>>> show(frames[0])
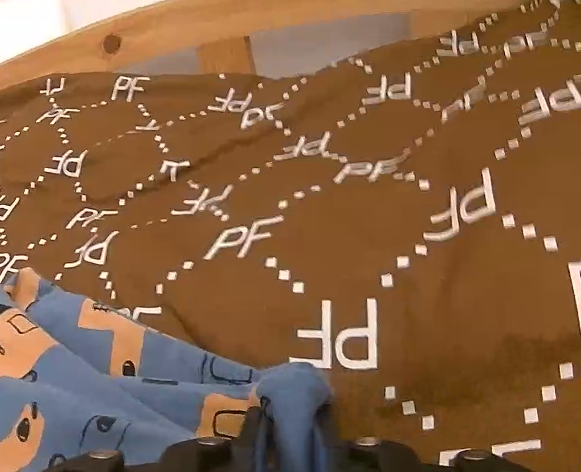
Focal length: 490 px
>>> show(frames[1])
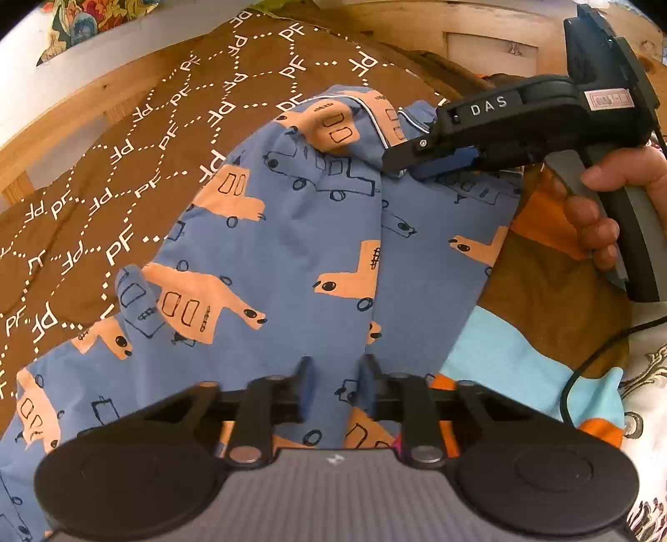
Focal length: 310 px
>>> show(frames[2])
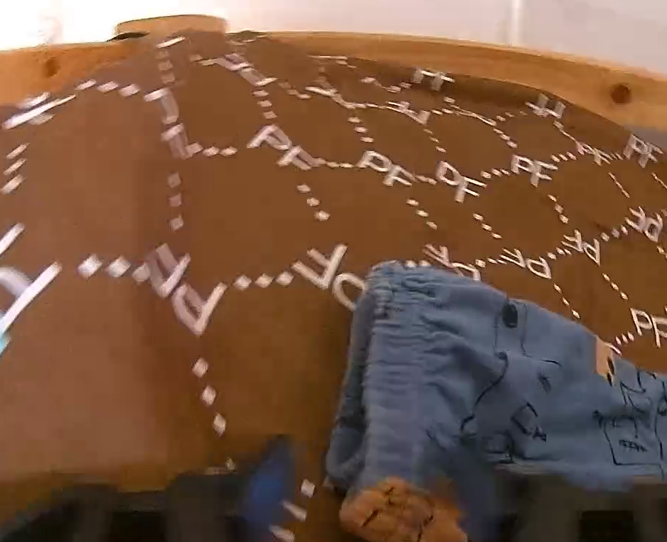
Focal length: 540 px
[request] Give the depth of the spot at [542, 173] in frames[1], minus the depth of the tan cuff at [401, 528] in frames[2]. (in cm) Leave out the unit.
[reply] 7.6
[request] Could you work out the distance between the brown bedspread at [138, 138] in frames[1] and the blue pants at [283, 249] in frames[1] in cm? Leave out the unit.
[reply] 26.6
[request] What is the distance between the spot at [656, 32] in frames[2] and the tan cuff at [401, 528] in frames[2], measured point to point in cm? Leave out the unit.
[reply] 55.7
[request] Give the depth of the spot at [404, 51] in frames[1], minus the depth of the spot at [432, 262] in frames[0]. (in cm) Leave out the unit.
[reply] 15.2
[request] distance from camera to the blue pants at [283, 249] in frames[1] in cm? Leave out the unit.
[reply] 20.2
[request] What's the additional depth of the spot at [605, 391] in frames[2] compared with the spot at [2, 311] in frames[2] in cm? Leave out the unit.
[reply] 9.7
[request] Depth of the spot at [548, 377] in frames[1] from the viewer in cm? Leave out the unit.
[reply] 14.0
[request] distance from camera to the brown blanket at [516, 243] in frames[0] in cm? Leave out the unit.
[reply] 15.7
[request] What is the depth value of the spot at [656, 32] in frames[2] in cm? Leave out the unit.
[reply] 45.9
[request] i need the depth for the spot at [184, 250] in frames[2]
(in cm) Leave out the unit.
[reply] 19.1
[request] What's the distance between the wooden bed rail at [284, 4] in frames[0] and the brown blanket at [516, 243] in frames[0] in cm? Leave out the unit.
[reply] 32.9
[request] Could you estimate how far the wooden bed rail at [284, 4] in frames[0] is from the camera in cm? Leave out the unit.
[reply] 40.2
